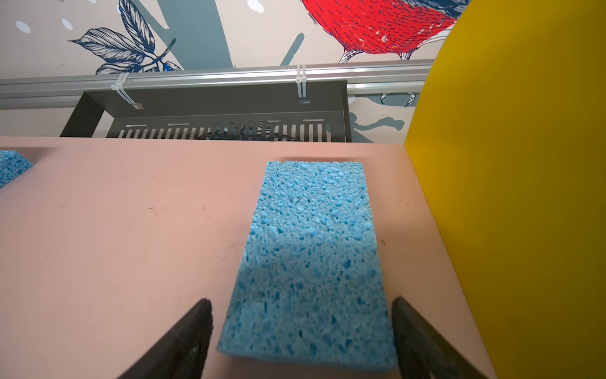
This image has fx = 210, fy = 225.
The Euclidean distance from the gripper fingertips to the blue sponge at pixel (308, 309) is 0.4 centimetres.
